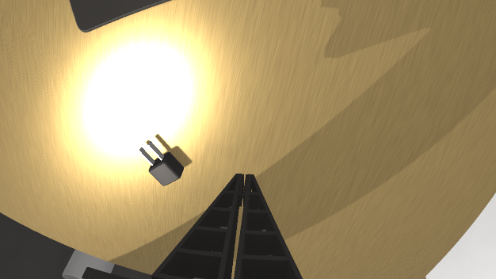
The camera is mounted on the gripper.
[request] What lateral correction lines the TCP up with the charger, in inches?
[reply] 3.2 in left
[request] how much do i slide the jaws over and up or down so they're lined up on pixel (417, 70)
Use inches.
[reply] 5.2 in right and 1.3 in up
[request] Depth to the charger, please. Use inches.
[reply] 9.1 in
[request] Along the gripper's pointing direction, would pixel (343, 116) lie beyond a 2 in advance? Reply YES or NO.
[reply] YES
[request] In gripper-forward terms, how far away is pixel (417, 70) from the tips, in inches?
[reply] 3.6 in
